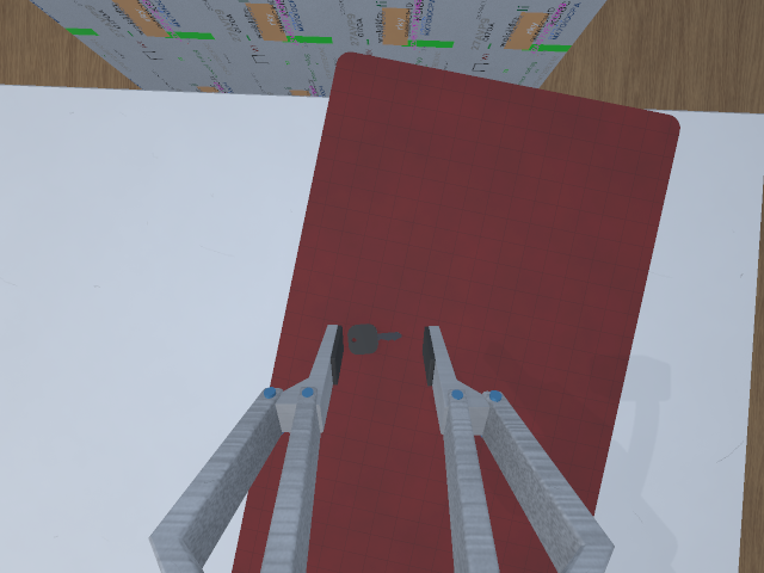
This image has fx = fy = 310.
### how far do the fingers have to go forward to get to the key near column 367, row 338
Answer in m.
The key near column 367, row 338: 0.072m.

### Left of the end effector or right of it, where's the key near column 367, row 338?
Going by the photo, left.

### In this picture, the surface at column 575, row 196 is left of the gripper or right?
Right for the surface at column 575, row 196.

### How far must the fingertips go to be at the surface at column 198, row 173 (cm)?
Around 22.6cm, I'd say.

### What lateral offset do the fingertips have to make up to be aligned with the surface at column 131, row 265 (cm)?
Looks like 22.1cm left.

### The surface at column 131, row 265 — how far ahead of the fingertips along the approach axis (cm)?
Approx. 10.7cm.

